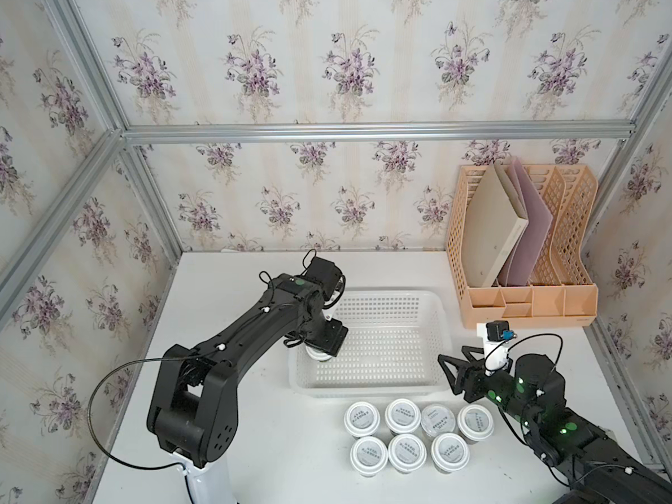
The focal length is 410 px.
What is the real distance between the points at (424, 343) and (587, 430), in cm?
46.4
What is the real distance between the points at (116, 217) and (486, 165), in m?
0.908
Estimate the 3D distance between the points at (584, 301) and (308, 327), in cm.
75.2
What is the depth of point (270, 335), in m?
0.584
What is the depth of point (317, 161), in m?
1.065
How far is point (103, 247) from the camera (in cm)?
92.9
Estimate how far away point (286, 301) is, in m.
0.623
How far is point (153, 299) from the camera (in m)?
1.143
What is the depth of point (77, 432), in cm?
83.6
